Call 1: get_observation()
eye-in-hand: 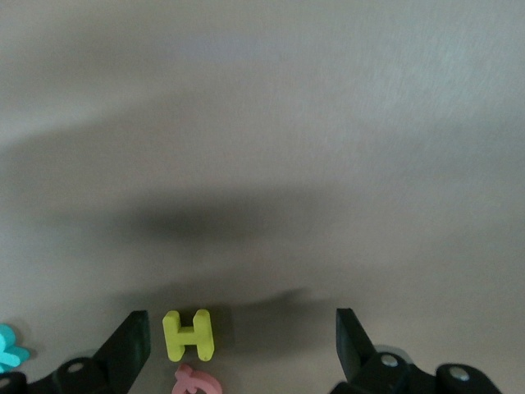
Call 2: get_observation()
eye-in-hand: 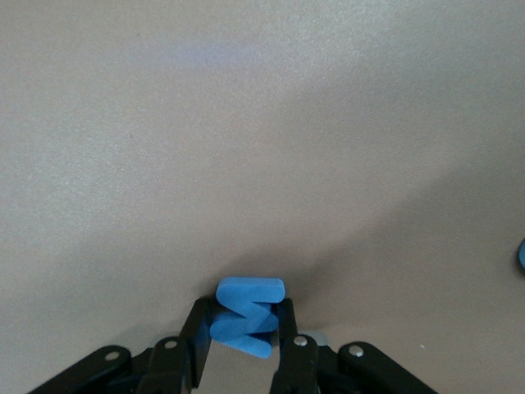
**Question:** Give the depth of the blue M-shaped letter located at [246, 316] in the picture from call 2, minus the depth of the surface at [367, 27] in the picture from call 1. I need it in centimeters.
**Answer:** -2.7 cm.

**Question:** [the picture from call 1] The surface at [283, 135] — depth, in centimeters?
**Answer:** ~18.6 cm.

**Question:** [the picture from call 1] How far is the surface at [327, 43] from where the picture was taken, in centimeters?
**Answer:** ~17.6 cm.

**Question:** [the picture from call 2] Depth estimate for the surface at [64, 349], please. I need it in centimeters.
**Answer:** ~16.7 cm.

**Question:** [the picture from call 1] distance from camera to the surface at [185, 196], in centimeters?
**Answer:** ~19.8 cm.

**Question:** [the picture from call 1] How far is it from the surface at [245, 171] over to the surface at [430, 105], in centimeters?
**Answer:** ~11.1 cm.

